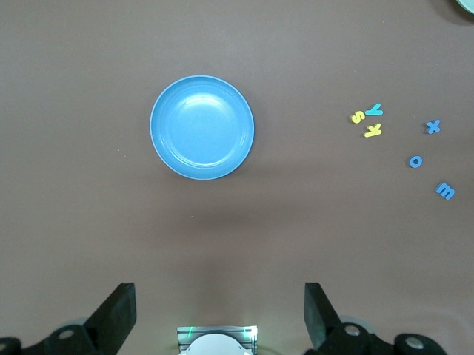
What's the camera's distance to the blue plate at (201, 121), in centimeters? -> 55.8 cm.
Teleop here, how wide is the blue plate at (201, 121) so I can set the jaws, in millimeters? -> 196 mm.
